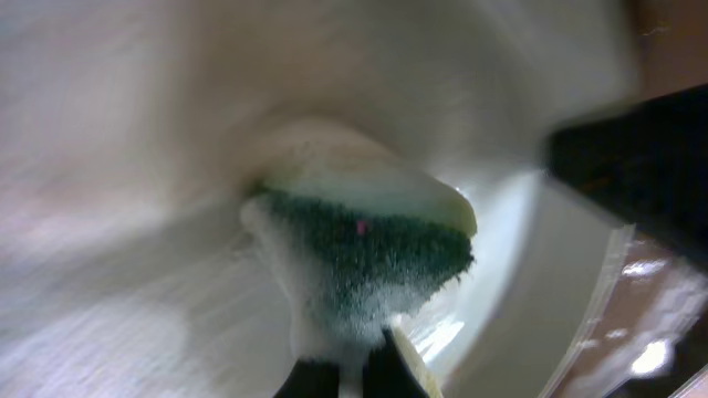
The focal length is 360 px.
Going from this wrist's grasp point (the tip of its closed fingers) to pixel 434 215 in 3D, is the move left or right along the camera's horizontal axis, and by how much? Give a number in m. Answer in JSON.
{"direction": "right", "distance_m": 0.019}

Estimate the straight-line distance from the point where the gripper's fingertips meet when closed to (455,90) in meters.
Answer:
0.069

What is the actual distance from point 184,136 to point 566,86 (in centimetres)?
11.0

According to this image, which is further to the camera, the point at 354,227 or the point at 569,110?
the point at 569,110

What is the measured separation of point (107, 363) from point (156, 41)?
0.253 ft

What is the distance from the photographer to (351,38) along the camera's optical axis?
83 mm

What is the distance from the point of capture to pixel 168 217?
81mm

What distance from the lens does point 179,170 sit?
0.078 m

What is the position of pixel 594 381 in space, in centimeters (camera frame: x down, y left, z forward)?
(9.4, -12.3, 18.2)

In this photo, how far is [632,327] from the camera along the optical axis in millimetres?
178

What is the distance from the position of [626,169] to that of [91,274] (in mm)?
136

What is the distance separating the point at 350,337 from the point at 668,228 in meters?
0.086

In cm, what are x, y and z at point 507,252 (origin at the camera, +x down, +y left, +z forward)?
(1.9, -5.4, 12.6)

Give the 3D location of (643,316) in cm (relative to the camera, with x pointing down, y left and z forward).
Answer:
(5.9, -14.5, 17.8)

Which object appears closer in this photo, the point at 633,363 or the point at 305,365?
the point at 305,365

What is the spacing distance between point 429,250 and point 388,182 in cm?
1.8

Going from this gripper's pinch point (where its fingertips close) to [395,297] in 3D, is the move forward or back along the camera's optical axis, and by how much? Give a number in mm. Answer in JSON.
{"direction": "back", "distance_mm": 19}

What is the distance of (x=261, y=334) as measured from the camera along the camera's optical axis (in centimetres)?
10.1

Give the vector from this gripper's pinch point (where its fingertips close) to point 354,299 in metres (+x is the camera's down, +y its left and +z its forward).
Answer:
(-0.013, -0.001, -0.021)

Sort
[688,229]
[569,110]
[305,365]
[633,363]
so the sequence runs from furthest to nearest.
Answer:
[633,363] → [569,110] → [688,229] → [305,365]

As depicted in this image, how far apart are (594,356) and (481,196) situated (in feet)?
0.412

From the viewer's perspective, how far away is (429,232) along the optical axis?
0.257 feet

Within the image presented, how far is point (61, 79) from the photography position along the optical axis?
0.066 m

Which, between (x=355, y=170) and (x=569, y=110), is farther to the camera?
(x=569, y=110)

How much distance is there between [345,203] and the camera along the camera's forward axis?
0.077 metres

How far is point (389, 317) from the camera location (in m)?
0.076

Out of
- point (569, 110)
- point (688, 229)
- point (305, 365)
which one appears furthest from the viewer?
point (569, 110)
